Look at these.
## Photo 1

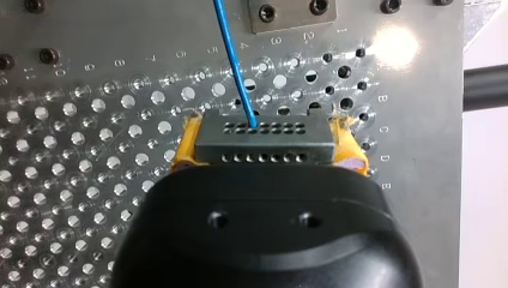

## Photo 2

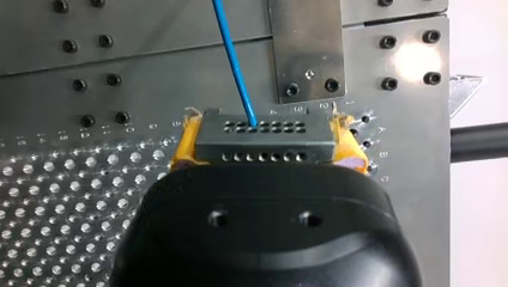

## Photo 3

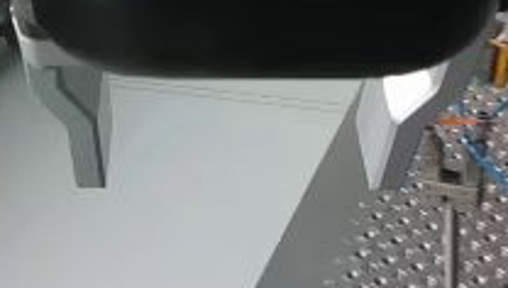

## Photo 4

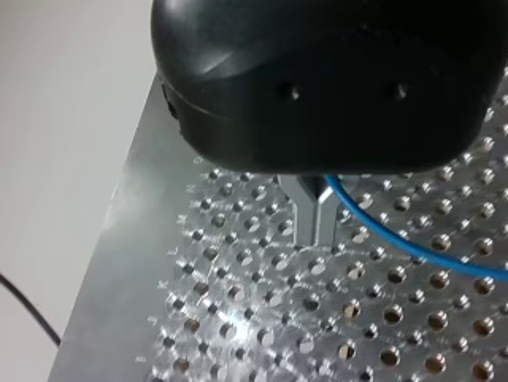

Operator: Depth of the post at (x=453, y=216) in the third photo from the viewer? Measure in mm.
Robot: approx. 442 mm
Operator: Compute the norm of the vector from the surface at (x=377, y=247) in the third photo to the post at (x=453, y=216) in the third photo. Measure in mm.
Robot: approx. 124 mm
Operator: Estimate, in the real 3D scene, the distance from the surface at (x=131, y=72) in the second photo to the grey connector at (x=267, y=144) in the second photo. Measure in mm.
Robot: approx. 209 mm
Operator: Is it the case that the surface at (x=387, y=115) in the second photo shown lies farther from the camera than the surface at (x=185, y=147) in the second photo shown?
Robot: yes
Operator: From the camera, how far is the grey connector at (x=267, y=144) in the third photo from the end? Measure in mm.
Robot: approx. 117 mm
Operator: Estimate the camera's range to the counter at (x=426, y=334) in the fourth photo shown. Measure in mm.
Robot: approx. 221 mm
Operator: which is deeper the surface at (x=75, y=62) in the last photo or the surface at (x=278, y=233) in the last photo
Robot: the surface at (x=75, y=62) in the last photo
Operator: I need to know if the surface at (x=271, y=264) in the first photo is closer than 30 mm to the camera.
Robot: no
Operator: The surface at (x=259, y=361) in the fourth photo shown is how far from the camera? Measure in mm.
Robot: approx. 234 mm
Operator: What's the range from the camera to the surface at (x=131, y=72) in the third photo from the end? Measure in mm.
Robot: approx. 289 mm
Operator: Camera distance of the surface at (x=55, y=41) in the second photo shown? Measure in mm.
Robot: approx. 289 mm
